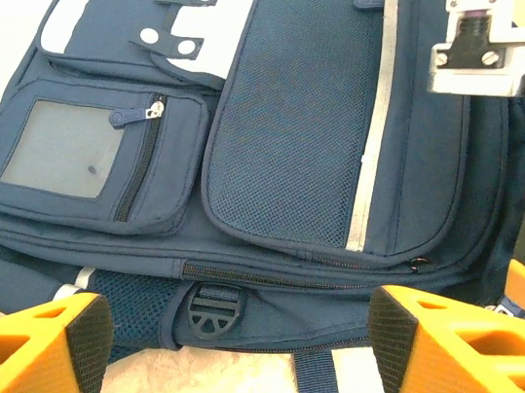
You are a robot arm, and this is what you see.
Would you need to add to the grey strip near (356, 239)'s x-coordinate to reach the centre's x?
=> no
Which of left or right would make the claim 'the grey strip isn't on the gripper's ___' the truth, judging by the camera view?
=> left
